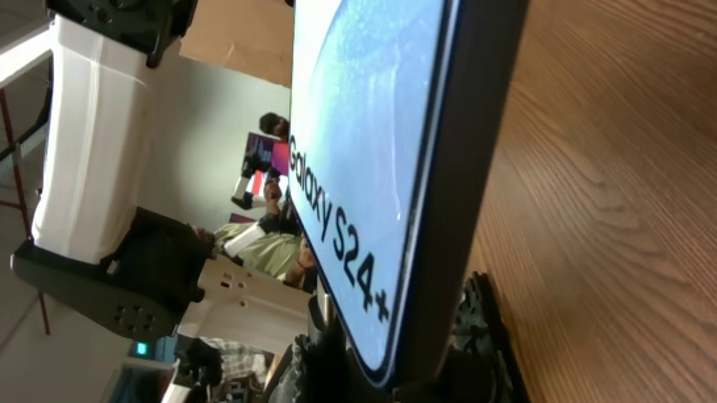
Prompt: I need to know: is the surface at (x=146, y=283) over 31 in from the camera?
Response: No

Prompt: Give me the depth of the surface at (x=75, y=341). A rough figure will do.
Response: 147 in

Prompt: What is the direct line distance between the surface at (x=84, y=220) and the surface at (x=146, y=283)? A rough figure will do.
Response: 3 in

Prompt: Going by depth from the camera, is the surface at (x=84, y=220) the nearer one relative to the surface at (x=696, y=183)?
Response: Yes

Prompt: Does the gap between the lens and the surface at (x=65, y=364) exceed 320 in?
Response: No

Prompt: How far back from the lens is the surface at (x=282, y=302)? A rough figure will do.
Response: 15 in

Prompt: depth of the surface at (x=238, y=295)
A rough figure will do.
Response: 14 in

